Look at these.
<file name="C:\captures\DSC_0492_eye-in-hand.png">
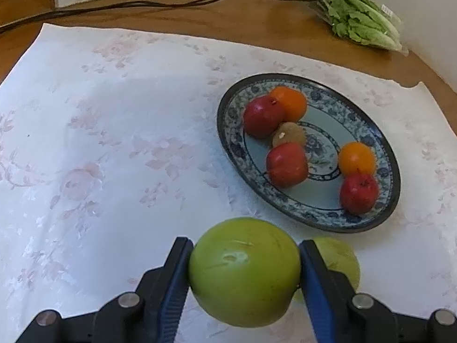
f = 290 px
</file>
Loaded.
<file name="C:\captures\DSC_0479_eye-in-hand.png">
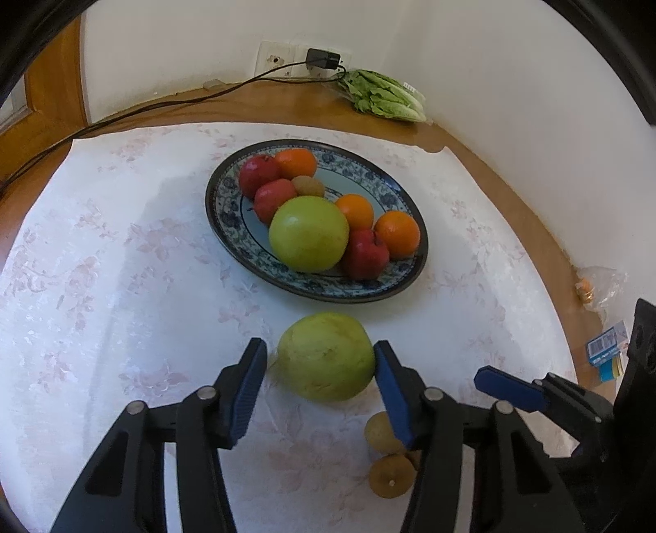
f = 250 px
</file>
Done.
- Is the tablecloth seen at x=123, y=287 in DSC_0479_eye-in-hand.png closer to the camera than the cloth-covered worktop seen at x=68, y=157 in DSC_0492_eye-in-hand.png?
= yes
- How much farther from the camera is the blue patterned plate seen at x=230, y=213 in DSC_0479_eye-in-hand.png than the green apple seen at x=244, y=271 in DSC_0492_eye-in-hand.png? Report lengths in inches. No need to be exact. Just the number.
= 3
